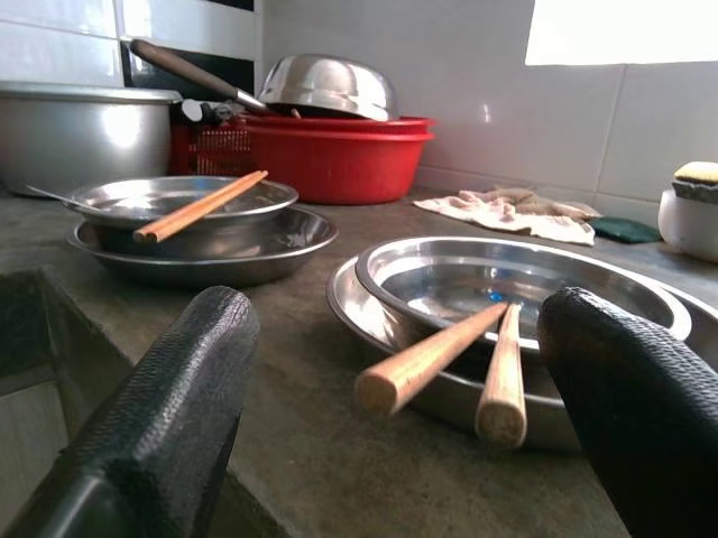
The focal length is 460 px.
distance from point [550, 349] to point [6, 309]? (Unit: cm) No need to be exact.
36 cm.
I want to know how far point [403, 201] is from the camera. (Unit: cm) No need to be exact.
65 cm.
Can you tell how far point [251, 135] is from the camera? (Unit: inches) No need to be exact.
24 in.
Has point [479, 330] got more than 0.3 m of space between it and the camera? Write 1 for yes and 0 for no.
0
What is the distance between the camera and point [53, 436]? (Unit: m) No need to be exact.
0.37 m.
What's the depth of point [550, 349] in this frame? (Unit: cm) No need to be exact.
9 cm.
